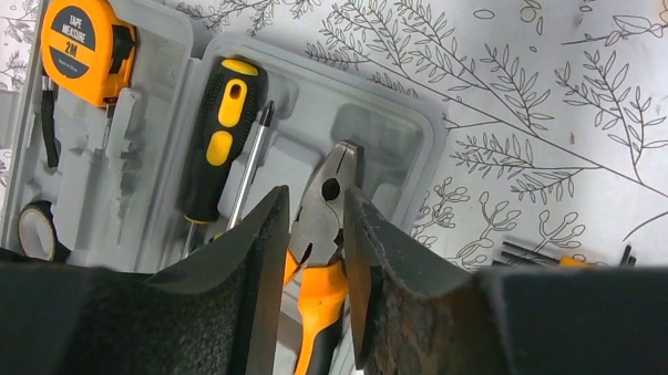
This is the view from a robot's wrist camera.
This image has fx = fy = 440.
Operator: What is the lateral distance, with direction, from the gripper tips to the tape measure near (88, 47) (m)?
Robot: left: 0.126 meters
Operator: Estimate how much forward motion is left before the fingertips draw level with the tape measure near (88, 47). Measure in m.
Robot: around 0.111 meters
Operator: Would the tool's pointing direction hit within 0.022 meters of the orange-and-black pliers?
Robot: nope
